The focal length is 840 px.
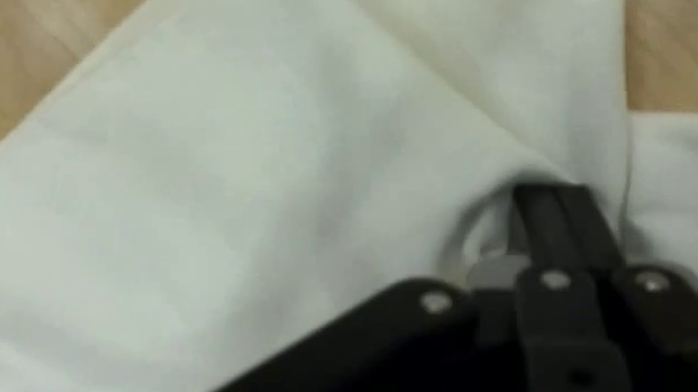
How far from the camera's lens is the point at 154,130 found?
20.0 cm

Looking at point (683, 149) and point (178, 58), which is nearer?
point (683, 149)

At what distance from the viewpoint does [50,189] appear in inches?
8.34

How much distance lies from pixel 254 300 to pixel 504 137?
2.69 inches

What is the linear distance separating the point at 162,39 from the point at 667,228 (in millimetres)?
120

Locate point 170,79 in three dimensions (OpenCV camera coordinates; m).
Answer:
(-0.041, -0.027, 0.197)

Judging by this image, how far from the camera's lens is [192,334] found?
0.199 m

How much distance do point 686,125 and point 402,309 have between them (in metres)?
0.078

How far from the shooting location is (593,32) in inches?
6.40

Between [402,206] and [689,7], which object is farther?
[402,206]

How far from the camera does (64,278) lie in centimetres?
20.9

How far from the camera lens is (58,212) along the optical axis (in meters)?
0.211

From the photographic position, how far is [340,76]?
0.586ft

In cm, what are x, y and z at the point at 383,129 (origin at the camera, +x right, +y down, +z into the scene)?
(0.7, -1.4, 17.6)

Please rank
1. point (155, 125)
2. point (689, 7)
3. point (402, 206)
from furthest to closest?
1. point (155, 125)
2. point (402, 206)
3. point (689, 7)

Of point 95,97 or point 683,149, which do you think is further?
point 95,97

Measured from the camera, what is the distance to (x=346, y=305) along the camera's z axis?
0.609 ft

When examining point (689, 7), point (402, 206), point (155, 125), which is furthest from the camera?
point (155, 125)

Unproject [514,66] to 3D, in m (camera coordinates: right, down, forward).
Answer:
(0.034, -0.027, 0.169)

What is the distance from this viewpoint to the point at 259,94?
18.7 centimetres

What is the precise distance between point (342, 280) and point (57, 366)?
0.079 metres

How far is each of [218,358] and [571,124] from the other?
96mm

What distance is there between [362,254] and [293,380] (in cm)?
8.1
